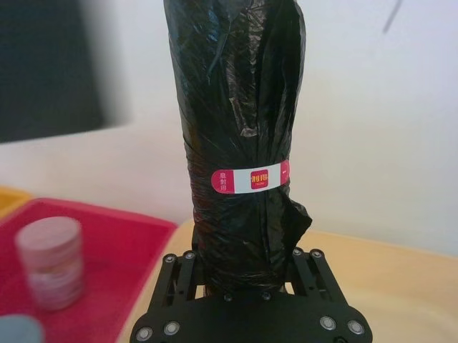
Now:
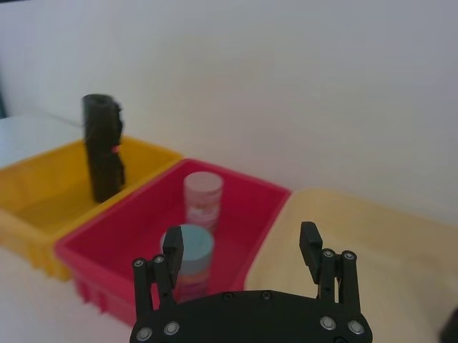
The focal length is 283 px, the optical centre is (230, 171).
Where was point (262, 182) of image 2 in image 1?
[141, 217]
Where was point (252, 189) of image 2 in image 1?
[128, 228]
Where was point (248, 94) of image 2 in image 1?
[115, 109]
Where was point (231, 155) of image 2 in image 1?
[106, 184]
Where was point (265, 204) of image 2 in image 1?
[147, 244]
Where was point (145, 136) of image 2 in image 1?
out of view
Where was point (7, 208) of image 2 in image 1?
out of view
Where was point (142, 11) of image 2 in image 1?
out of view
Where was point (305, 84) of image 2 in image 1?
hidden
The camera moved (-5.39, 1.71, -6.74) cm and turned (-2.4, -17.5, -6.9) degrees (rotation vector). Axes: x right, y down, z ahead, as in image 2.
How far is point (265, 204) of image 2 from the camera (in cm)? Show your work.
Match in image 1: (147, 244)
Lens distortion: small
Without the rotation = (147, 244) rotated by (2.4, 17.5, 6.9) degrees = (229, 224)
Parallax in x = 229 − 265 = -36 px
Pixels from centre = 229 − 230 = -1 px
Depth = (focal length × move right − pixels from centre × move ahead) / parallax = (283 × (-5.39) − (-1) × (-6.74)) / (-36) = (-1525.37 − 6.74) / (-36) = -1532.11 / (-36) = 42.6 cm
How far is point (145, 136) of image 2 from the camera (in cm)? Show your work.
Match in image 1: out of view, so can't triangulate
Depth by eye ≈ 60.1 cm
